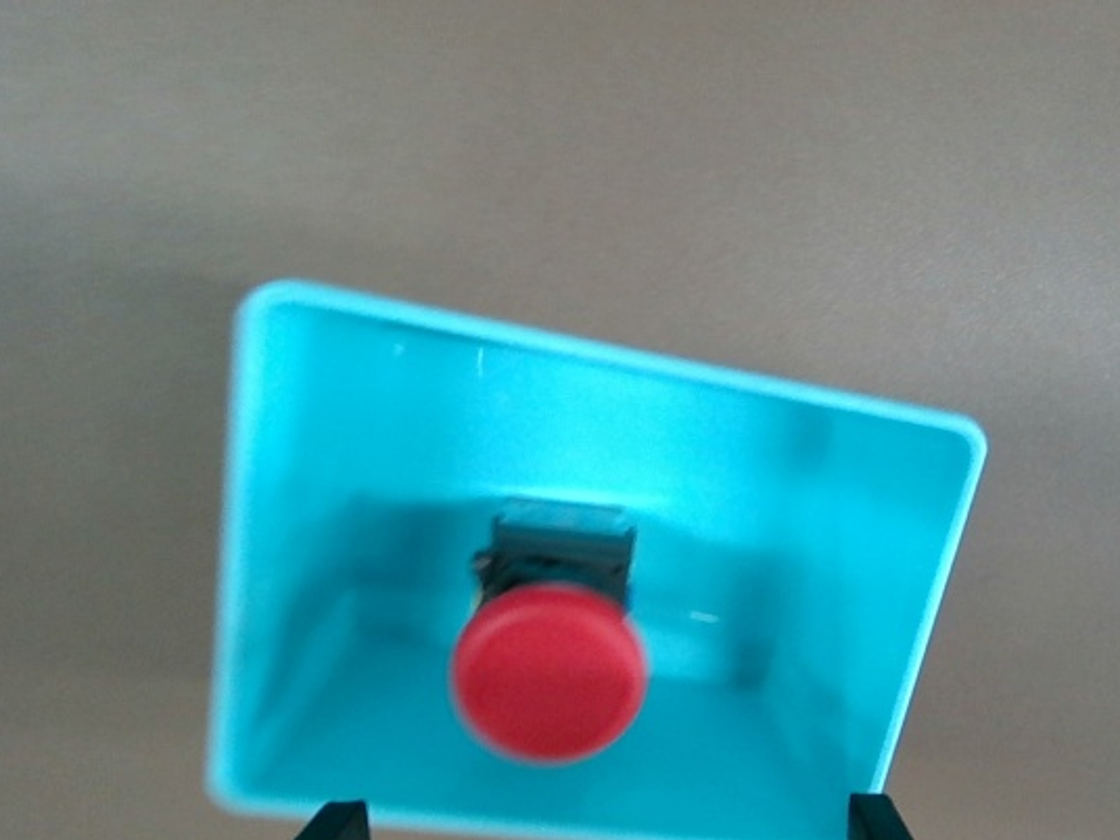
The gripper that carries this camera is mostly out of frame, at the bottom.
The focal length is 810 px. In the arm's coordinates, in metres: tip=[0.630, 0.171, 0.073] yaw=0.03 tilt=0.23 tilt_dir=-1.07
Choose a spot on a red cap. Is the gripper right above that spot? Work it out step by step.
Red cap: at (548, 671)
Spot straight below the gripper: (600, 634)
Error right in the image: about -0.012 m
Error up in the image: about 0.030 m (as if seen from straight overhead; perspective puts the point's pixel below the landing spot)
Image right, in the arm's axes = (cos(yaw), sin(yaw)) = (cos(0.03), sin(0.03)) = (1.000, 0.030)
Image up, in the arm's axes = (-sin(yaw), cos(yaw)) = (-0.030, 1.000)
Move = error right * image right + error up * image up = -0.012 * (1.000, 0.030) + 0.030 * (-0.030, 1.000) = (-0.013, 0.030) m
Target = tip + move = (0.630, 0.171) + (-0.013, 0.030) = (0.617, 0.201) m
Distance to move = sqrt((-0.013)^2 + 0.030^2) = 0.033 m
Lined up (within 0.02 m)? 0.033 >= 0.02, so no
